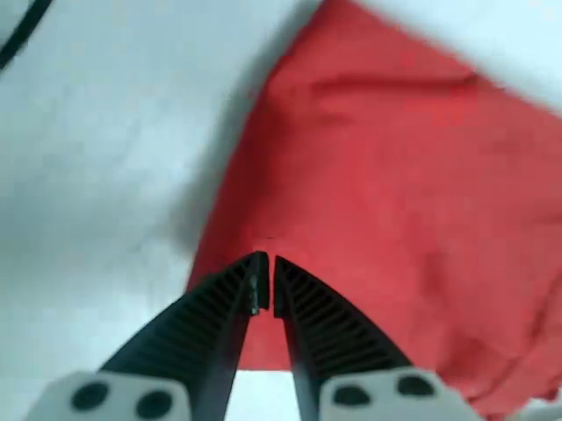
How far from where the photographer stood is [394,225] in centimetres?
18.0

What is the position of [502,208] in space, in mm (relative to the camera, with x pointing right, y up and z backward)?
(96, 1, -179)

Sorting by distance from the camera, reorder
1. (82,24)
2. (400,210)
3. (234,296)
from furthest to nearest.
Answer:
1. (400,210)
2. (82,24)
3. (234,296)

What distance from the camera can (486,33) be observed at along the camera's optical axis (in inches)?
6.12

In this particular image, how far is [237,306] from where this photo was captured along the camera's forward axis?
105 mm

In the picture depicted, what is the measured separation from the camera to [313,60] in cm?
15.4

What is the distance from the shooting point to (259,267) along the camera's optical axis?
125 millimetres

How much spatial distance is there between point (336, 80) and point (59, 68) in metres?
0.107

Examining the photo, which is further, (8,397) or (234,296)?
(8,397)

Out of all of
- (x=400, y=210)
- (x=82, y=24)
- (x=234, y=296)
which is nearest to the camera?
(x=234, y=296)

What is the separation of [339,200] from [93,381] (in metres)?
0.118

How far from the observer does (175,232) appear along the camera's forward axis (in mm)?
175

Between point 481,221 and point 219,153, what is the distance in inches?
4.77

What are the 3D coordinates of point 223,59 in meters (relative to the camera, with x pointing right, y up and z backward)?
(-0.026, 0.059, -0.154)

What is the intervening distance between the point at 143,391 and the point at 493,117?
6.40 inches

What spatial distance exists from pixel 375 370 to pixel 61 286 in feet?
0.512

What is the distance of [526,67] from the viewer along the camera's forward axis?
0.524ft

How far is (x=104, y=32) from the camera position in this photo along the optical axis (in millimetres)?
149

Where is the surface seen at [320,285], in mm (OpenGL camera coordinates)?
(9, -21, -113)

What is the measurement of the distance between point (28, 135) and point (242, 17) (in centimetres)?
9.8

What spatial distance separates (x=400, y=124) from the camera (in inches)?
6.54

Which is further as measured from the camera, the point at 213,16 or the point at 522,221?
the point at 522,221
